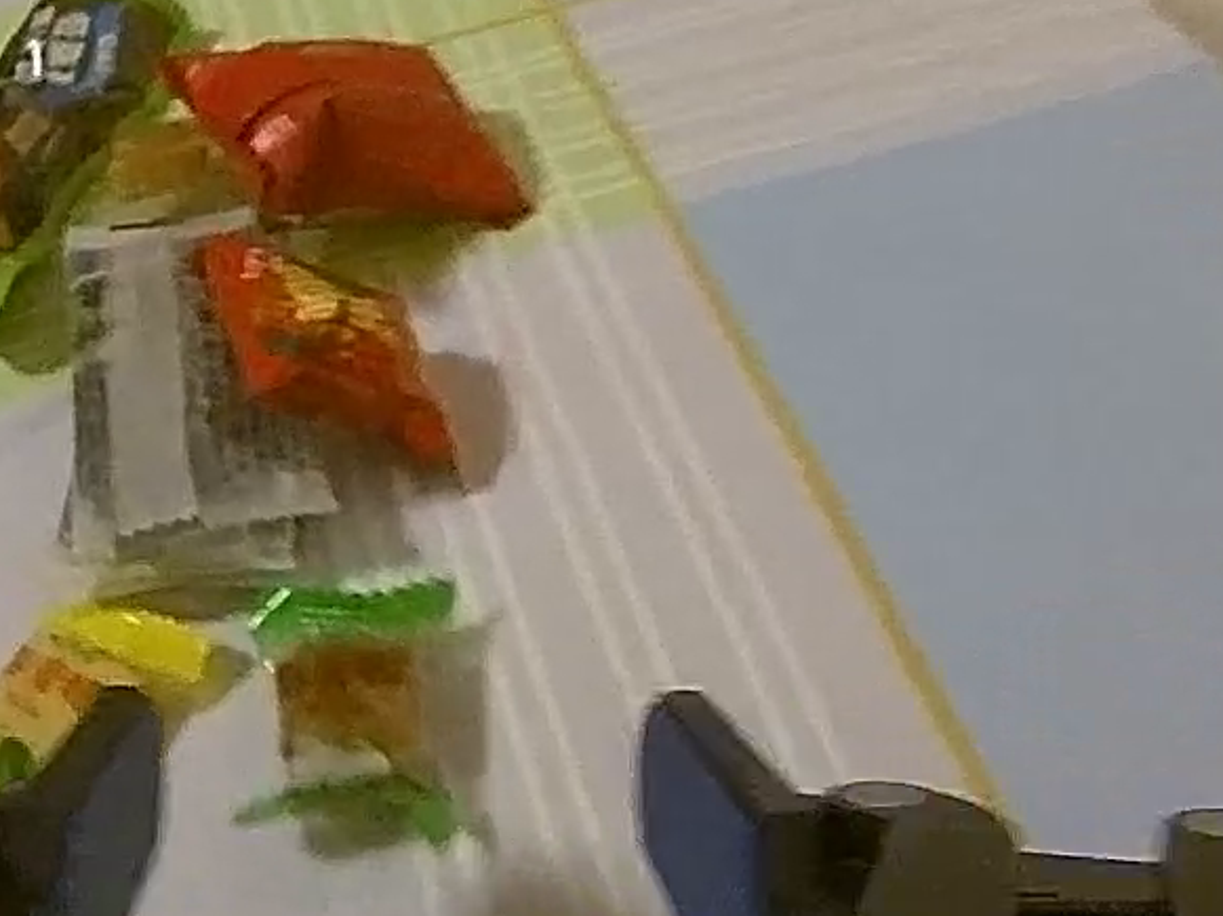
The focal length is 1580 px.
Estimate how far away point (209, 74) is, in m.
0.283
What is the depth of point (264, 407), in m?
0.248
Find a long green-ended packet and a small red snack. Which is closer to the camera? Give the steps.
Long green-ended packet: at (7, 177), depth ≈ 31.5 cm
Small red snack: at (348, 131), depth ≈ 28.0 cm
Compare the depths: 28.0 < 31.5
Closer to the camera: small red snack
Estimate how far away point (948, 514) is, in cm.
22.9
